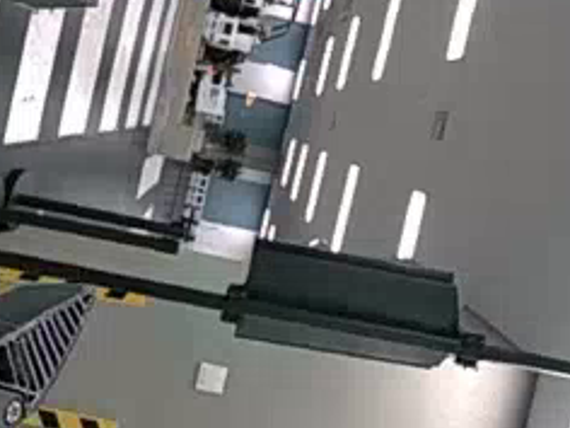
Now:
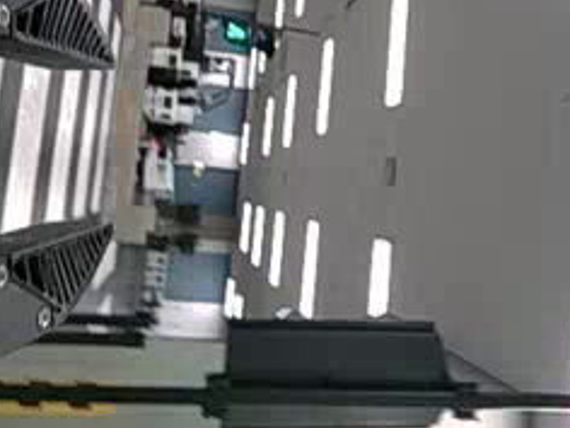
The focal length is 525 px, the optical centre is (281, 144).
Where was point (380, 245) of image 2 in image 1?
[417, 196]
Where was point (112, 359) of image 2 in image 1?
[147, 259]
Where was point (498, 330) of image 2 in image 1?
[519, 295]
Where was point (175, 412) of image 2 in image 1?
[197, 312]
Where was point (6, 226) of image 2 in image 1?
[63, 125]
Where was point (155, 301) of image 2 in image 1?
[193, 218]
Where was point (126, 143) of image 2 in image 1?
[183, 64]
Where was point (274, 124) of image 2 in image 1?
[330, 64]
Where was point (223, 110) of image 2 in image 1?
[282, 43]
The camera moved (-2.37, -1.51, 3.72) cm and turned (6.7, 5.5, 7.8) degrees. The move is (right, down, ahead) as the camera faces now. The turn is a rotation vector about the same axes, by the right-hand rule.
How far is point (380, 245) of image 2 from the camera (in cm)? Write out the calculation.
In image 1: (417, 196)
Lens distortion: small
Corrected for the turn = (417, 196) rotated by (-6.7, -5.5, -7.8) degrees = (376, 241)
Parallax in x = 376 - 380 = -4 px, too small to triangulate
Depth by eye ≈ 407.7 cm
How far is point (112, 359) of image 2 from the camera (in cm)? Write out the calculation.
In image 1: (147, 259)
Lens distortion: small
Corrected for the turn = (147, 259) rotated by (-6.7, -5.5, -7.8) degrees = (109, 352)
Parallax in y = 352 - 359 = -7 px, too small to triangulate
Depth by eye ≈ 219.7 cm
